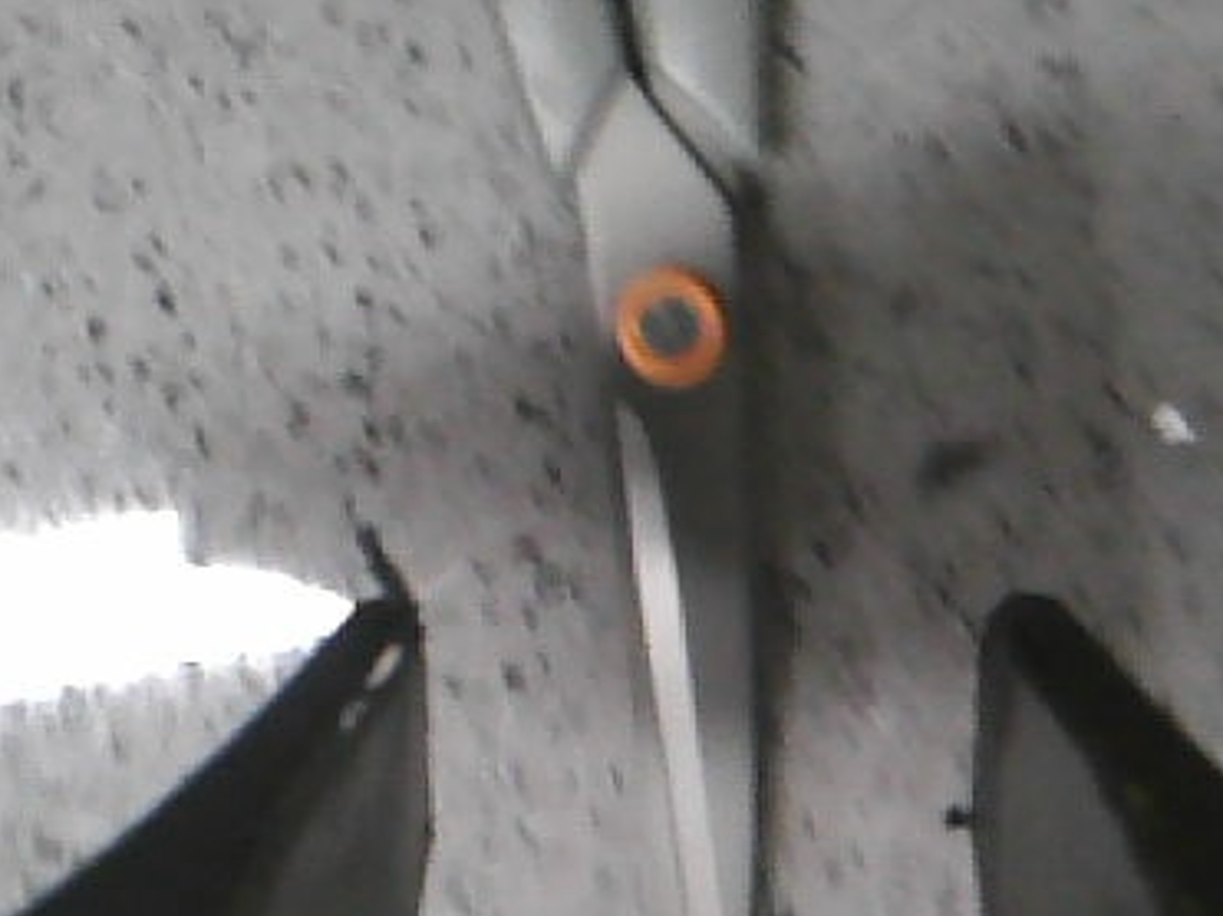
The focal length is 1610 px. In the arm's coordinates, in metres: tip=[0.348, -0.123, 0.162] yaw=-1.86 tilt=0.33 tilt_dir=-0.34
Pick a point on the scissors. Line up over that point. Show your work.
Scissors: at (634, 28)
Going straight down, the gripper lands at: (711, 566)
Offset right in the image ~ -0.007 m
Offset up in the image ~ 0.056 m
Image right, in the arm's axes = (cos(yaw), sin(yaw)) = (cos(-1.86), sin(-1.86)) = (-0.285, -0.958)
Image up, in the arm's axes = (-sin(yaw), cos(yaw)) = (0.958, -0.285)
Move = offset right * image right + offset up * image up = -0.007 * (-0.285, -0.958) + 0.056 * (0.958, -0.285) = (0.056, -0.009) m
New position = tip + move = (0.348, -0.123) + (0.056, -0.009) = (0.404, -0.132) m
Length of the move = sqrt(0.056**2 + (-0.009)**2) = 0.057 m
Lined up already (within 0.02 m)? 0.057 >= 0.02, so no
